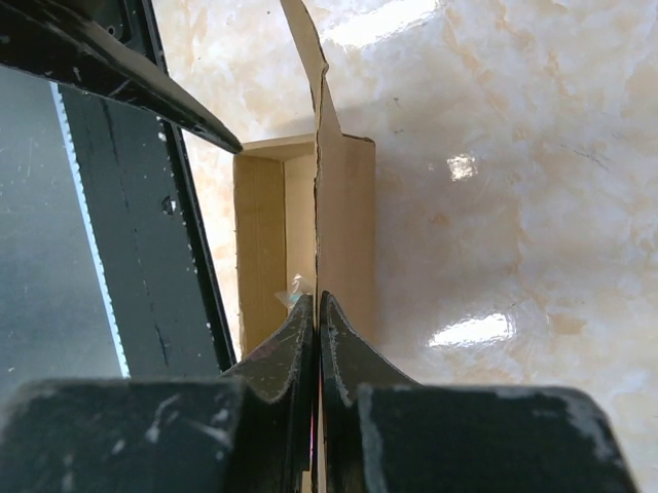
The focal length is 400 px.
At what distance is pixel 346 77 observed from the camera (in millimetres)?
311

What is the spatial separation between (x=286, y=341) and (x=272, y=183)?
0.794 ft

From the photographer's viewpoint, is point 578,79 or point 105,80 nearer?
point 105,80

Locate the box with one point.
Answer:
[350,227]

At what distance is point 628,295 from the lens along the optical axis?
10.24 inches

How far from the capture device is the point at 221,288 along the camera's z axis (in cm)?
37.8

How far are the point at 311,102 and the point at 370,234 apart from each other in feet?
0.39

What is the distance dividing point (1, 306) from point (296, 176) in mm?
435

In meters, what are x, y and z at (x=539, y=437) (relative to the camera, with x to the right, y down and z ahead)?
(0.016, 0.015, 0.031)

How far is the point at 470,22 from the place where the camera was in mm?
275

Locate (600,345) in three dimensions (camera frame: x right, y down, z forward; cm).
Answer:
(18.4, 6.5, 26.9)

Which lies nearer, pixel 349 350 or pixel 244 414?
pixel 244 414

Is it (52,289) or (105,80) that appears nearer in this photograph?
(105,80)

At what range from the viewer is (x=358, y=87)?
0.31 meters

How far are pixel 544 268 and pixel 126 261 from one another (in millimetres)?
379

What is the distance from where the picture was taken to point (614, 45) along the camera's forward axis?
9.76 inches

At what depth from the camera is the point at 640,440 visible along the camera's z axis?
0.877ft

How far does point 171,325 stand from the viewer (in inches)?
15.77
